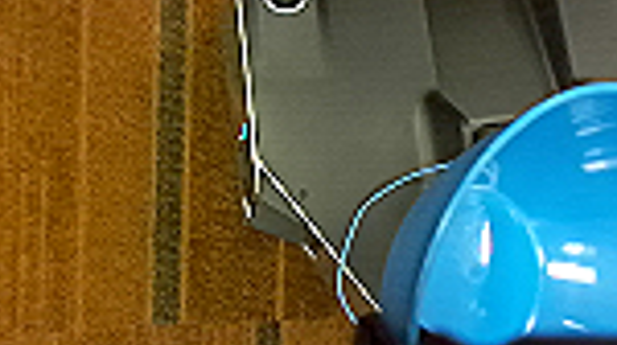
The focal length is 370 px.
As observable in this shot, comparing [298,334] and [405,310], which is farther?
[298,334]

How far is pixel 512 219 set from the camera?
18.6cm

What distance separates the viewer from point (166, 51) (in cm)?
68.8

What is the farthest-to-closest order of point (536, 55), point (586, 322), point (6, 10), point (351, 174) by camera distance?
point (6, 10)
point (536, 55)
point (351, 174)
point (586, 322)

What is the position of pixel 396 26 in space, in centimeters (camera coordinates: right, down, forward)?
(10.6, -17.6, 44.5)

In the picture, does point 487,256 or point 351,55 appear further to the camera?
point 351,55

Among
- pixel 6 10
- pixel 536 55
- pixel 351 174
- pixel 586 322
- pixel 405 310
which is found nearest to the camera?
pixel 405 310

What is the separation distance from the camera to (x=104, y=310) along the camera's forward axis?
680 millimetres

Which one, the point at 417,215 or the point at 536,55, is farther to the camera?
the point at 536,55

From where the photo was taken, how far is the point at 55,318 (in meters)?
0.668

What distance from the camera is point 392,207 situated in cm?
40.5

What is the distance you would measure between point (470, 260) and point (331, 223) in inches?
8.73

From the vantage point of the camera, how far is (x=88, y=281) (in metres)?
0.675

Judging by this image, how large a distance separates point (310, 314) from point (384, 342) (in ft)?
2.189

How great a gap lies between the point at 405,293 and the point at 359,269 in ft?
0.880

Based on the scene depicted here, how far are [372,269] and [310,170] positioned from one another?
12.3 cm

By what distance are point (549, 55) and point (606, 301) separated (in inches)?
16.80

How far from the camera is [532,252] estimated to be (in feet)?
0.611

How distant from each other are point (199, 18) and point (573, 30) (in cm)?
59.9

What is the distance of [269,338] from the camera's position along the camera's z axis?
0.727 meters

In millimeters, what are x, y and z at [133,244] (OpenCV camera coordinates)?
(-316, 130, 684)

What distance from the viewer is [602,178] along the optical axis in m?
0.167

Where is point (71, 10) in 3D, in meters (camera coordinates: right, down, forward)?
(-0.417, -0.287, 0.664)
